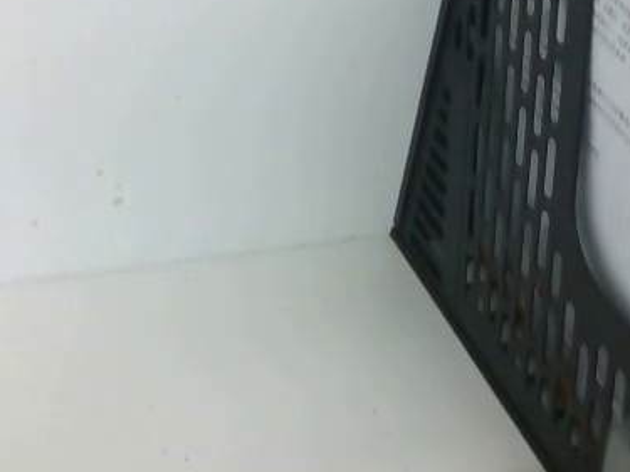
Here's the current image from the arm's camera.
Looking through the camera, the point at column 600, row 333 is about 45 centimetres away.
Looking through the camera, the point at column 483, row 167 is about 54 centimetres away.
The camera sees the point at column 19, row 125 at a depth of 51 centimetres.
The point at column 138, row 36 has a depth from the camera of 50 centimetres.
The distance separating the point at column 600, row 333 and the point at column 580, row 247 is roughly 4 centimetres.
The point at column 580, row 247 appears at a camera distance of 46 centimetres.
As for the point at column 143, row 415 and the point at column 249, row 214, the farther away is the point at column 249, row 214.
